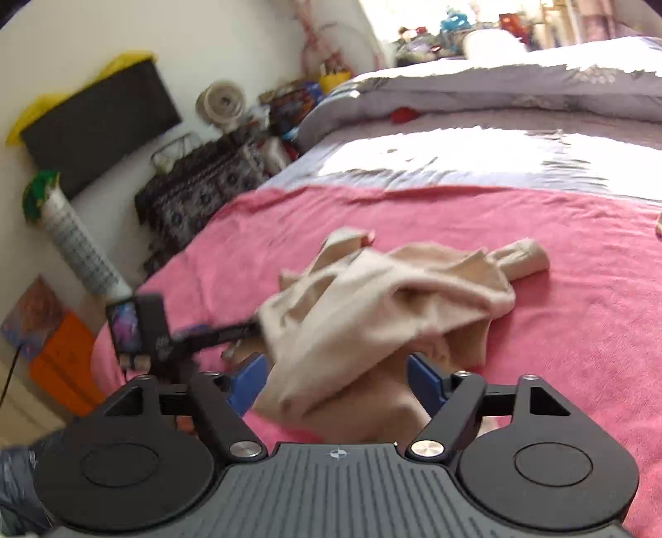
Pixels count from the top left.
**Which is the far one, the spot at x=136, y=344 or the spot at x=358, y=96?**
spot at x=358, y=96

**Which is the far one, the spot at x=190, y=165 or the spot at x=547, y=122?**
spot at x=190, y=165

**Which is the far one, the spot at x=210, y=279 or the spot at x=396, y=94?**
spot at x=396, y=94

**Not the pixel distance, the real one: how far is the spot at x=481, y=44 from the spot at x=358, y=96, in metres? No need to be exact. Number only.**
0.92

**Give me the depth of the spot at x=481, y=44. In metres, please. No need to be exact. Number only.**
1.12

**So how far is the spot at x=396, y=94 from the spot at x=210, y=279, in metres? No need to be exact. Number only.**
0.85

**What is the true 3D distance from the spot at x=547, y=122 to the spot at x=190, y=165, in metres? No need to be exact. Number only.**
1.56

